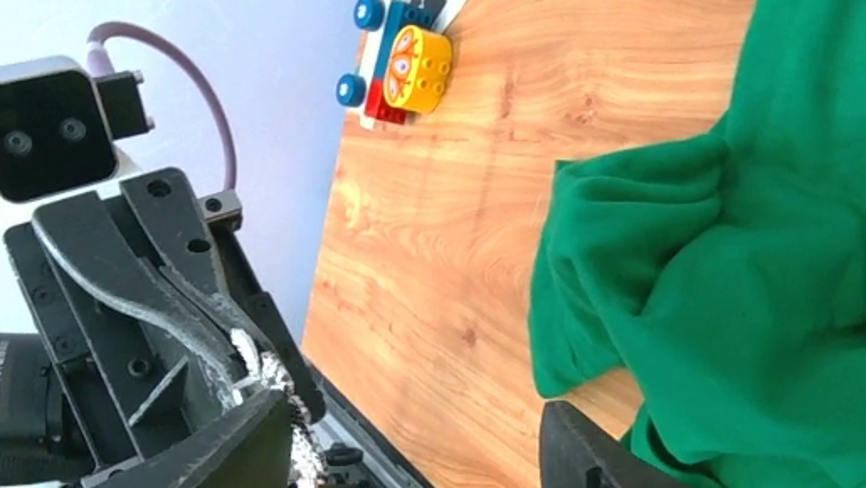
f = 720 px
Prompt: you're the gripper. is the garment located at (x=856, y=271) less than 10 cm from your fingertips? (yes/no)
Response: No

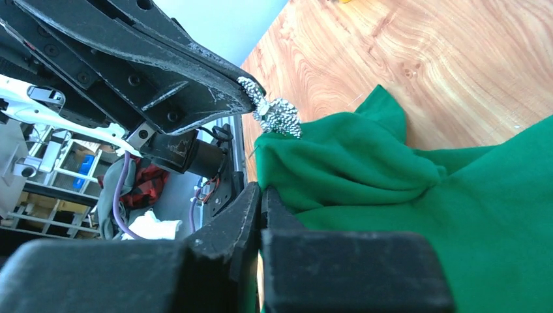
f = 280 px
Prompt: you're the gripper. is the garment located at (x=358, y=182) less than 20 cm from your fingertips? (yes/no)
Response: Yes

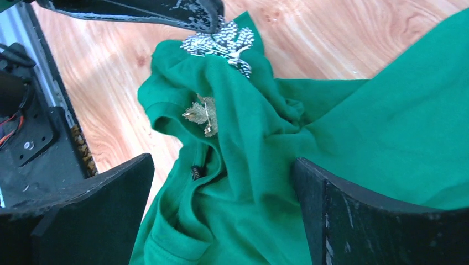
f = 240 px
Prompt: you're the gripper. is the garment located at (x=378, y=128) less than 34 cm from your fingertips? (yes/no)
Response: Yes

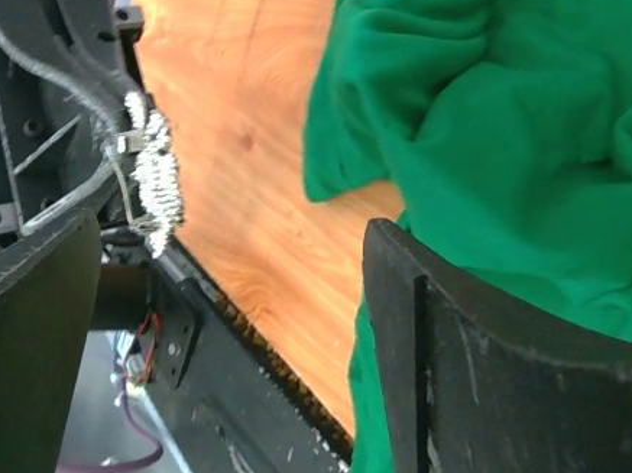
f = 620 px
Prompt: you're the gripper. is the garment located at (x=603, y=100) less than 40 cm from your fingertips? (yes/no)
Response: Yes

